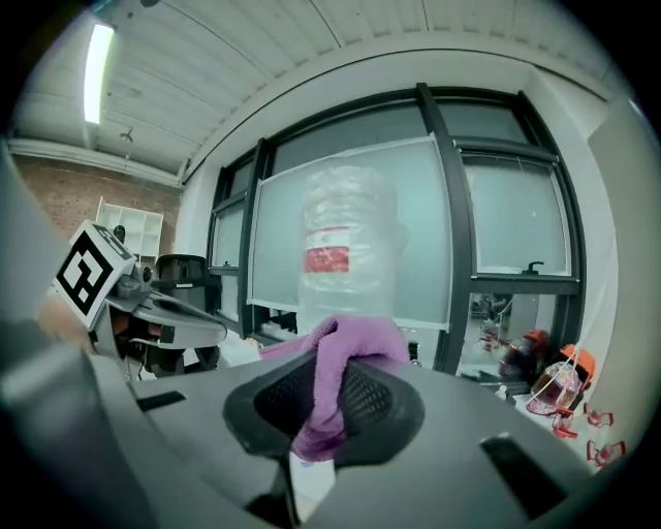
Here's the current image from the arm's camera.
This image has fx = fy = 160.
Using depth, how far is the surface at <285, 246> from the surface at <387, 300> in feet?
Answer: 3.5ft
Estimate depth: the surface at <188, 235>. In feet, please.
Answer: 5.1ft
So how far is the surface at <188, 235> from the surface at <232, 260> in feet?
Answer: 2.6ft
For the surface at <207, 246> and the surface at <285, 246>, which is farther from the camera?
Answer: the surface at <207, 246>
how much further back is the surface at <222, 291> compared to the surface at <232, 260>
In feet, please.
Answer: 0.9ft
I need the actual distance from the surface at <337, 251> to the surface at <207, 246>, not the on-screen one. In feet, please.
Answer: 7.1ft
How far is the surface at <337, 251> from where the picture was taken in feet?
Answer: 1.1ft
What's the depth to the surface at <387, 300> in feet?
Answer: 1.1ft
